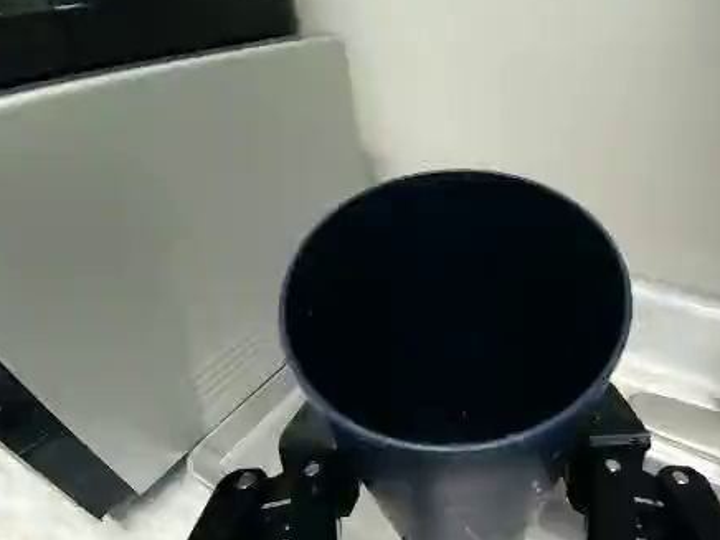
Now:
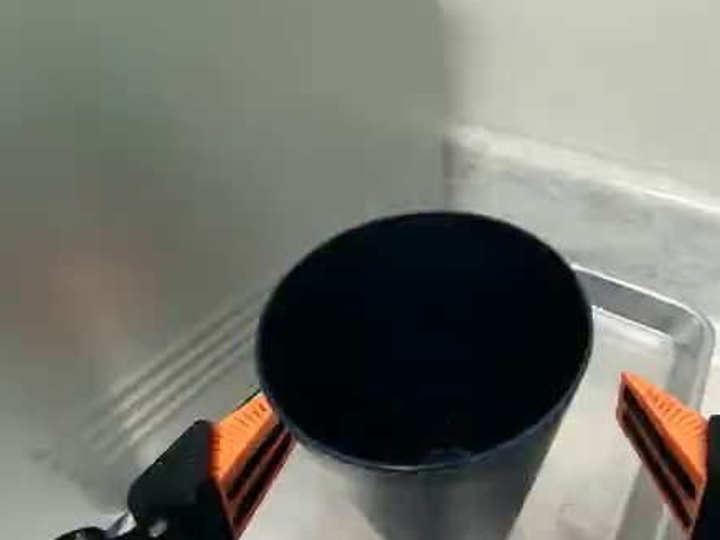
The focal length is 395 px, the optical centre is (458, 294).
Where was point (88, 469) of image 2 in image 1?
[178, 416]
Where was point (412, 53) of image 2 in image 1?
[348, 188]
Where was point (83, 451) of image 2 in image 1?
[178, 405]
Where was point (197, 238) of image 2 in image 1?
[237, 295]
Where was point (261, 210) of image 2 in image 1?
[267, 279]
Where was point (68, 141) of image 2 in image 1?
[192, 256]
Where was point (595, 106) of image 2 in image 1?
hidden
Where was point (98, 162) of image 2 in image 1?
[202, 263]
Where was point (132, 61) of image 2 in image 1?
[218, 221]
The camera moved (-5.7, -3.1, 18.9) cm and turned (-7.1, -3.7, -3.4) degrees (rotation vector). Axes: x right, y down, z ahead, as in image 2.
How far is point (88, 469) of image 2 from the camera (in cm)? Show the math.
In image 1: (178, 416)
Lens distortion: small
Corrected for the turn = (178, 416) rotated by (7.1, 3.7, 3.4) degrees = (217, 345)
Shift in x = 217 − 88 = 129 px
Pixels from centre = 217 − 458 = -241 px
Depth = (focal length × move right − pixels from centre × move ahead) / shift = (395 × (-5.7) − (-241) × 18.9) / 129 = (-2251.5 − (-4554.9)) / 129 = 2303.4 / 129 = 17.9 cm
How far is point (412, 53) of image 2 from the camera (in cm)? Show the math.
In image 1: (348, 188)
Lens distortion: small
Corrected for the turn = (348, 188) rotated by (7.1, 3.7, 3.4) degrees = (379, 130)
Shift in y = 130 − 53 = 77 px
Pixels from centre = 130 − 294 = -164 px
Depth = (focal length × move down − pixels from centre × move ahead) / shift = (395 × (-3.1) − (-164) × 18.9) / 77 = (-1224.5 − (-3099.6)) / 77 = 1875.1 / 77 = 24.4 cm
